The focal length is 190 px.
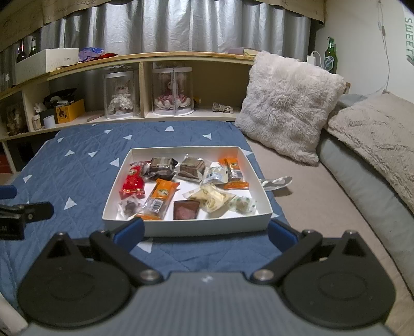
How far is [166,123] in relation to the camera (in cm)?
75.1

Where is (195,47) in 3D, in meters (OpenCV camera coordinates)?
(-0.065, -0.718, 0.901)

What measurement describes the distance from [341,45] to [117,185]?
1261 millimetres

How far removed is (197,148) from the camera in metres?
0.546

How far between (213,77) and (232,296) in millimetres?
1062

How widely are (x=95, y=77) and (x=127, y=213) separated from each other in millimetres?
957

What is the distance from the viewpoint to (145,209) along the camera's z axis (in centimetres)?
36.4

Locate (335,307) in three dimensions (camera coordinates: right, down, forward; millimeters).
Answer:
(36, 37, 36)

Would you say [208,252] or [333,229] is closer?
[208,252]

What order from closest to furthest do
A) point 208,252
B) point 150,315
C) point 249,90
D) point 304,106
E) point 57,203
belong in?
point 150,315
point 208,252
point 57,203
point 304,106
point 249,90

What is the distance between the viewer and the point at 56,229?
1.012ft

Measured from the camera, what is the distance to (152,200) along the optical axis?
1.237ft

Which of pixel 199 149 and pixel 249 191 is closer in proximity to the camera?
pixel 249 191

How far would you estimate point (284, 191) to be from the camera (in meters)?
0.501

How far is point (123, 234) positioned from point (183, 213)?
0.276 m

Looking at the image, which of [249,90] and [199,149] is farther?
[249,90]

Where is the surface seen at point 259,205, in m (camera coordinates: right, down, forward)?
(0.114, 0.062, 0.407)

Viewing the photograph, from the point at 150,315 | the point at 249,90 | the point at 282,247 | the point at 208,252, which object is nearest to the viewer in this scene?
the point at 150,315

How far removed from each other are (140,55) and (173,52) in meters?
0.133

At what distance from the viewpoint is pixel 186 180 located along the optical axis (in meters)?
0.487

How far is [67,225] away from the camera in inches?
12.82

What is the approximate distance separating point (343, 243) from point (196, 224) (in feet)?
0.908

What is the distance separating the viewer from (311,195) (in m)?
0.488
